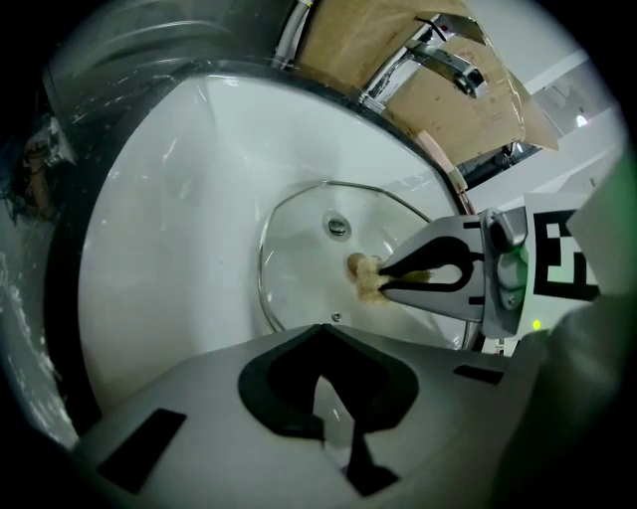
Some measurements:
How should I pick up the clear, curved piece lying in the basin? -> Grip it gently by its rim and lift slowly, since it may be breakable and slippery.
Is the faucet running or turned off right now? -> It looks turned off, since no water is coming out of it.
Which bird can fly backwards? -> The hummingbird
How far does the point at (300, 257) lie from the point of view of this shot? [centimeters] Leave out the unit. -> 18.5
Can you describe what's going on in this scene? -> A robotic gripper on the right is reaching over a white basin and holding something small and tan, with a clear, rimmed dish or lid-like piece below it. Another gripper fills the bottom of the view. A chrome faucet and some brown cardboard are at the top.
